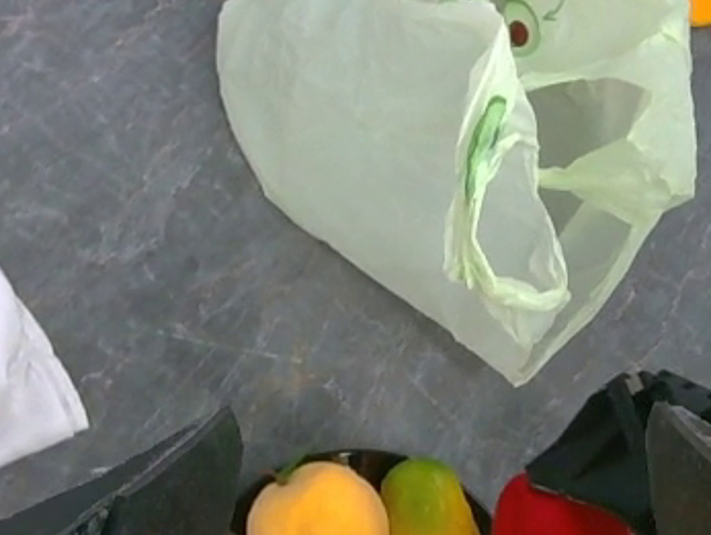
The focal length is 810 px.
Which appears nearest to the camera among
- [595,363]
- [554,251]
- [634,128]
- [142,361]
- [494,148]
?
[494,148]

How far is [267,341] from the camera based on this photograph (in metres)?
0.54

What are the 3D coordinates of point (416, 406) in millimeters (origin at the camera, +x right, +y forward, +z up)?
(43, 549, -96)

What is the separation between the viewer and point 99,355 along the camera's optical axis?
0.51 meters

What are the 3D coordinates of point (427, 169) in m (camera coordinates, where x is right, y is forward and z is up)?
(0.039, 0.433, 0.052)

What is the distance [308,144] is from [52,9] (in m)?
0.23

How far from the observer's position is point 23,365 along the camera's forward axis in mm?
478

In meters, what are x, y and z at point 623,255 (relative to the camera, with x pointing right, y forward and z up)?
(0.177, 0.516, 0.008)

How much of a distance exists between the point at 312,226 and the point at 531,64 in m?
0.19

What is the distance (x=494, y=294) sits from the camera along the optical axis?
0.33 meters

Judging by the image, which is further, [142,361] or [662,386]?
[142,361]

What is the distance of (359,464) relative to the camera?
497 millimetres

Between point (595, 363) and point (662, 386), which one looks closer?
point (662, 386)

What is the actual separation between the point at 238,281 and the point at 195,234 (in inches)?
1.68

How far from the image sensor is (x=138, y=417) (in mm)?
499

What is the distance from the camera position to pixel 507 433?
55.9 centimetres

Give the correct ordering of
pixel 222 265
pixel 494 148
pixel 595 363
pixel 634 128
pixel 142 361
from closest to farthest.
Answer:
pixel 494 148 < pixel 634 128 < pixel 142 361 < pixel 222 265 < pixel 595 363

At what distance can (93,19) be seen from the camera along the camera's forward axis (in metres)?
0.59

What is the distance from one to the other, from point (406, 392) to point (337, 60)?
8.86 inches

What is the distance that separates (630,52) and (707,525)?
42.7cm

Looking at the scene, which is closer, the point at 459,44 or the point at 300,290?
the point at 459,44

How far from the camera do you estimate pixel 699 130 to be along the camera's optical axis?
726 millimetres

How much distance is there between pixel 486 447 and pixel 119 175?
30.8cm
